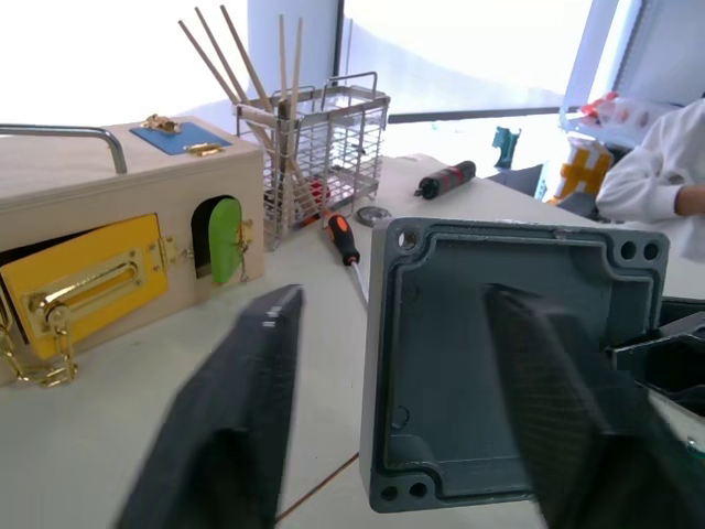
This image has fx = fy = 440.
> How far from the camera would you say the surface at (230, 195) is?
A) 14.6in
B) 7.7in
A
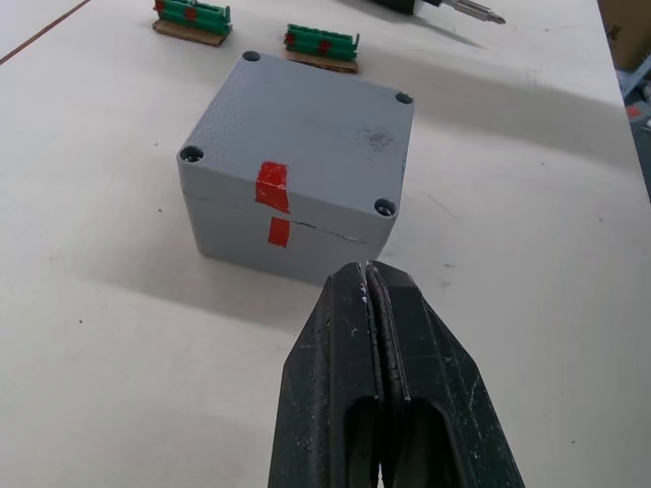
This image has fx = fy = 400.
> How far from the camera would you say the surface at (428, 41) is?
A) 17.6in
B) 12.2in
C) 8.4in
B
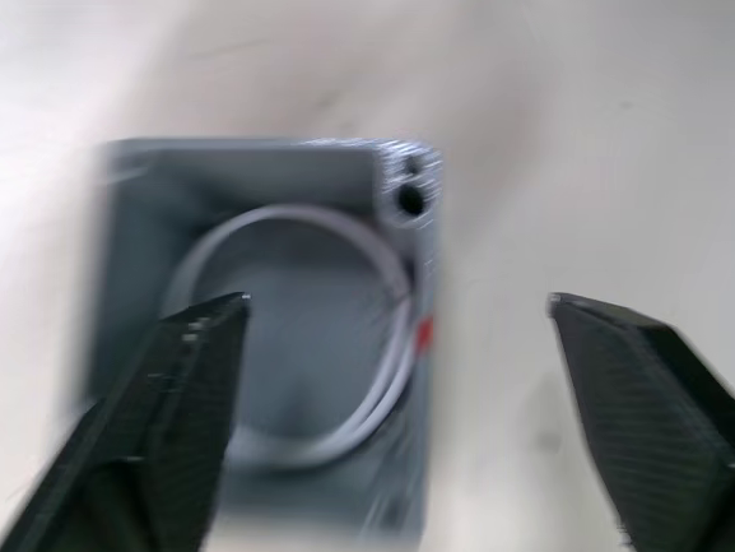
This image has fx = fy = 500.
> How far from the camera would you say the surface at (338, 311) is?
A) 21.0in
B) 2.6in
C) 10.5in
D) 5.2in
D
